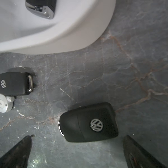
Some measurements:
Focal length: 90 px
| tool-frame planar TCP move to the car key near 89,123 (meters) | 0.011 to the right and 0.011 up |
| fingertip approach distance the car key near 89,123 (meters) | 0.006 |
